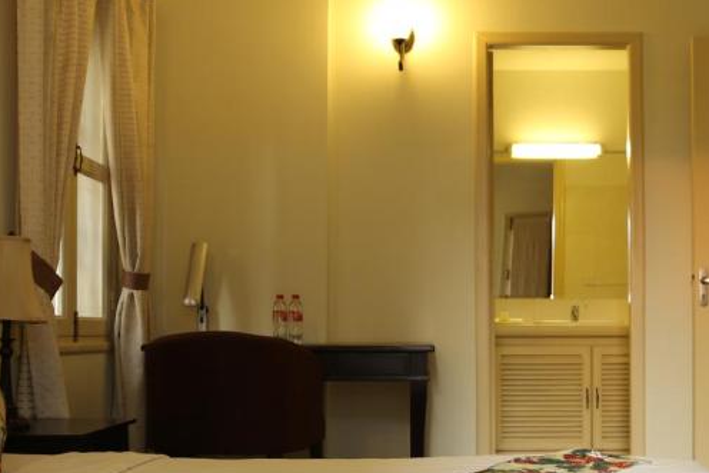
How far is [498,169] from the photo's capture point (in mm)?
5757

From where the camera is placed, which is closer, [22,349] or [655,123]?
[22,349]

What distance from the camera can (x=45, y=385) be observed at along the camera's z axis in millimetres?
3179

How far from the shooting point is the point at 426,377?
4.02m

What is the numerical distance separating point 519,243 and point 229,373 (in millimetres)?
2643

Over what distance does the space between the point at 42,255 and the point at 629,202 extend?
265 cm

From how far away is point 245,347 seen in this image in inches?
141

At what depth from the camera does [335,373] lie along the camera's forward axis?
4018 millimetres

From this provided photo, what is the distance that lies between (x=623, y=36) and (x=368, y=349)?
1982 mm

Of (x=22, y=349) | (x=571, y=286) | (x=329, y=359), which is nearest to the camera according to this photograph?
(x=22, y=349)

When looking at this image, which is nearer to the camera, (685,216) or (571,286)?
(685,216)

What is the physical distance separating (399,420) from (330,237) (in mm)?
964

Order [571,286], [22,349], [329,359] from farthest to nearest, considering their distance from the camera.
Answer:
[571,286]
[329,359]
[22,349]

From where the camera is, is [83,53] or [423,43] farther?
[423,43]

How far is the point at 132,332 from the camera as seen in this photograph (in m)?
4.13

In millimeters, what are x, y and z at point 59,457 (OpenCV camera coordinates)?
(-701, 532, 2233)

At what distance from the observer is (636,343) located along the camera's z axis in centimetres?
429

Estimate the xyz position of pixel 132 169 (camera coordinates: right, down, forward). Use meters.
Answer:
(-0.95, -0.28, 4.13)

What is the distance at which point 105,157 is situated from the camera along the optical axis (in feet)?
13.7

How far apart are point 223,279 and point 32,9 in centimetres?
160

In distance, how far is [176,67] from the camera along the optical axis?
4.62 metres

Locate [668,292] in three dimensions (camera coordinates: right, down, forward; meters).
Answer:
(1.51, 0.27, 4.31)

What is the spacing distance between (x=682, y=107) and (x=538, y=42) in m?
0.77
